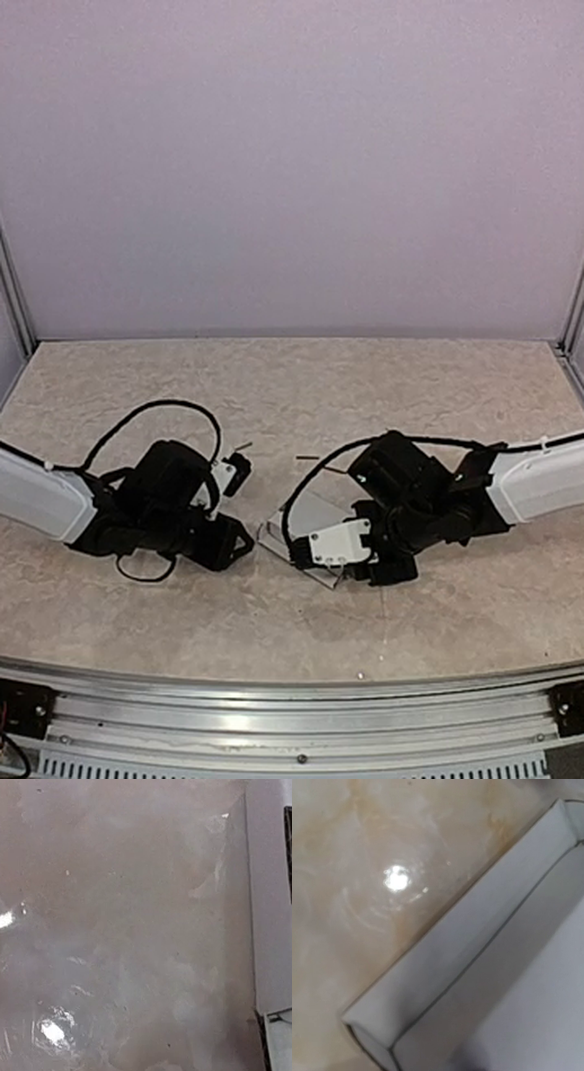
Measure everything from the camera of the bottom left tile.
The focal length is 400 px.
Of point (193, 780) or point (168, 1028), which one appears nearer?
point (168, 1028)

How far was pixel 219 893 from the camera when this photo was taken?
0.392 feet

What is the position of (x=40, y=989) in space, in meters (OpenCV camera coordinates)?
(-0.030, 0.017, 0.108)

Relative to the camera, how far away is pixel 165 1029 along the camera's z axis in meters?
0.106

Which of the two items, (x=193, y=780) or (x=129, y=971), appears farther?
(x=193, y=780)

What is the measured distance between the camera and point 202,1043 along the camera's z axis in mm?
105

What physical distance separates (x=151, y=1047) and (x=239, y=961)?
0.036 m

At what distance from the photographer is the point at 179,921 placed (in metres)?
0.116

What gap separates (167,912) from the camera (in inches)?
4.59

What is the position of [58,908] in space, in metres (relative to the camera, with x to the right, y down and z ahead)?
(-0.026, -0.005, 0.115)

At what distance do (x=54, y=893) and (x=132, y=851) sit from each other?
2.7cm

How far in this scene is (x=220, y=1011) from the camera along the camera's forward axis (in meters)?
0.108

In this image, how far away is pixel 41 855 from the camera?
0.120m

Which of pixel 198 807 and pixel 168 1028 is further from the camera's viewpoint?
pixel 198 807

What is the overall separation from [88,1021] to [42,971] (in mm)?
19

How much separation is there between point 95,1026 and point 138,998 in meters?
0.014

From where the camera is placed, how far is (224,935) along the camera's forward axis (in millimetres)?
115

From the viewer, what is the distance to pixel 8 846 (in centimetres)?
12.1

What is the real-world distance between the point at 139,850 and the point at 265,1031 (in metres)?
0.066

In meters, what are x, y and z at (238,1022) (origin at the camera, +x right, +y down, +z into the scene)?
(0.026, 0.027, 0.107)

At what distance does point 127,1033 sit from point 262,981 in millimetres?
40
